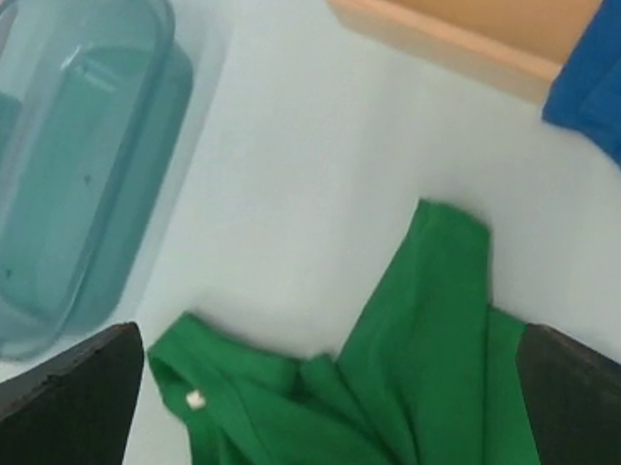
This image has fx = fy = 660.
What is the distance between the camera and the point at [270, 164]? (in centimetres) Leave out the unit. 59.3
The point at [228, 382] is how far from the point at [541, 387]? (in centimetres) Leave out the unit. 40.5
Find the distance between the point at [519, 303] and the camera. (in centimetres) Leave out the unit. 46.7
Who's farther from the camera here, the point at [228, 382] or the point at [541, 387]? point at [228, 382]
